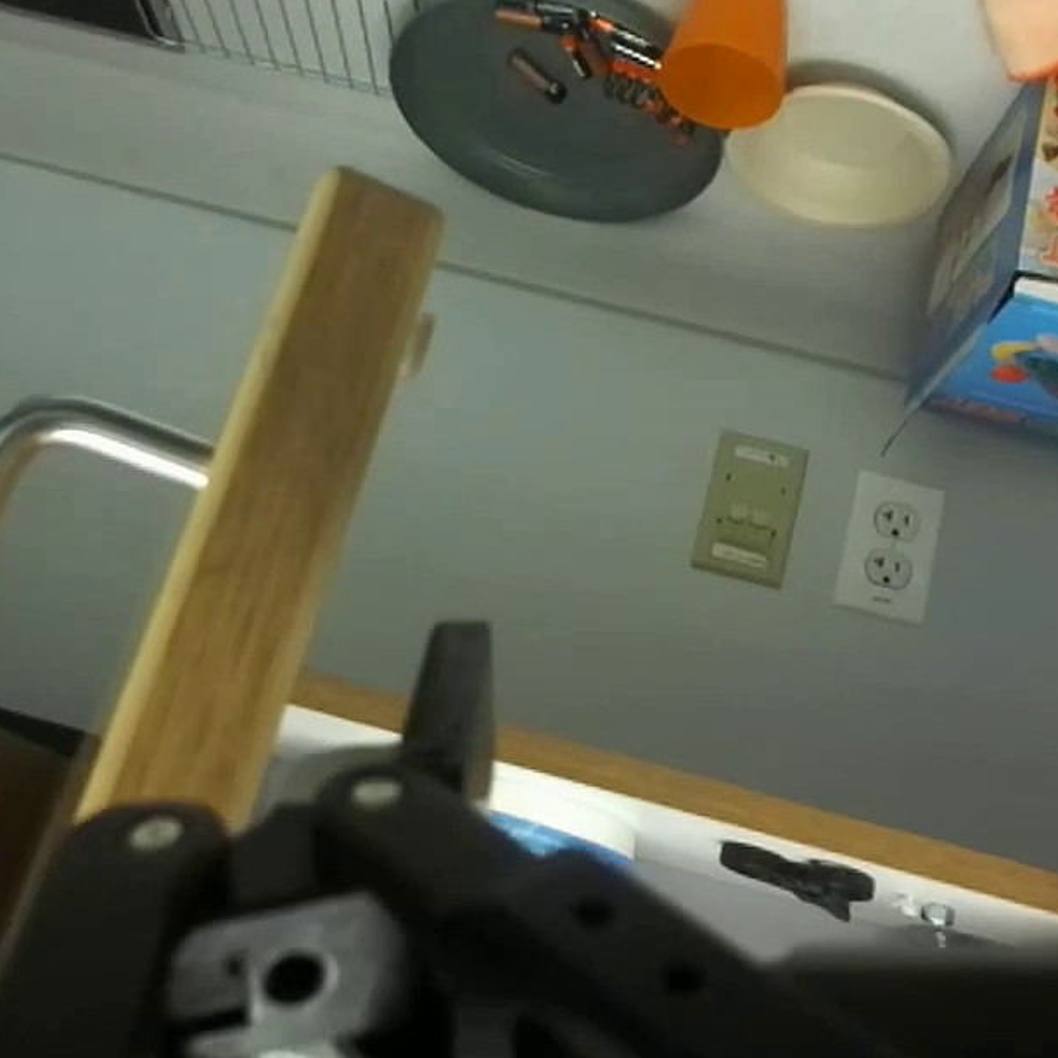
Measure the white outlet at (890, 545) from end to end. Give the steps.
Physical size ≈ 10.9 cm
Edges: (877, 614), (903, 482)
Apparent size = √((903 − 877)² + (614 − 482)²) = 135 px
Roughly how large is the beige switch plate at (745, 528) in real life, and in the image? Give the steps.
Physical size ≈ 11.4 cm
Edges: (735, 576), (765, 441)
Apparent size = √((765 − 735)² + (576 − 441)²) = 138 px
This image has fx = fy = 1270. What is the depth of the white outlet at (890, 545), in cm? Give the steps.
Depth = focal length × physical size / apparent size = 1270 × 10.9 / 135 = 102.5 cm
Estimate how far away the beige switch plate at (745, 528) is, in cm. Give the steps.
Depth = focal length × physical size / apparent size = 1270 × 11.4 / 138 = 104.9 cm
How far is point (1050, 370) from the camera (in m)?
0.815
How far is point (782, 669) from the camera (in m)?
0.948
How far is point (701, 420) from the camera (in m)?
1.022
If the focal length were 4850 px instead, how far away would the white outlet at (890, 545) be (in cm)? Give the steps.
Depth = focal length × physical size / apparent size = 4850 × 10.9 / 135 = 391.6 cm
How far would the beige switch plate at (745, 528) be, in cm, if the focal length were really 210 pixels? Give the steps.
Depth = focal length × physical size / apparent size = 210 × 11.4 / 138 = 17.3 cm
